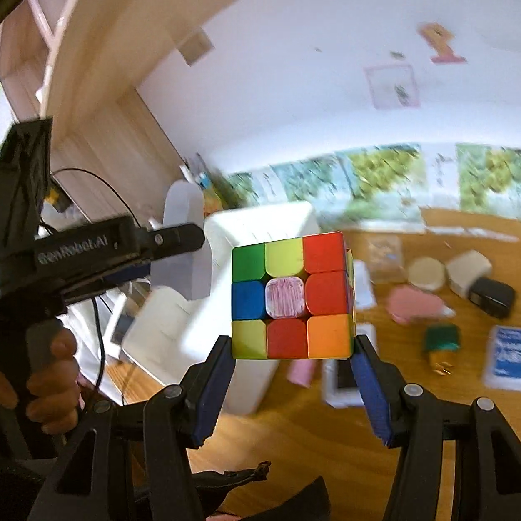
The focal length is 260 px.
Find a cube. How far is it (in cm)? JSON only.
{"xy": [290, 298], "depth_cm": 10.8}
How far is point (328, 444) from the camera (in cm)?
22.7
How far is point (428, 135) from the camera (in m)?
0.317
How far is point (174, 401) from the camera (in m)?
0.067
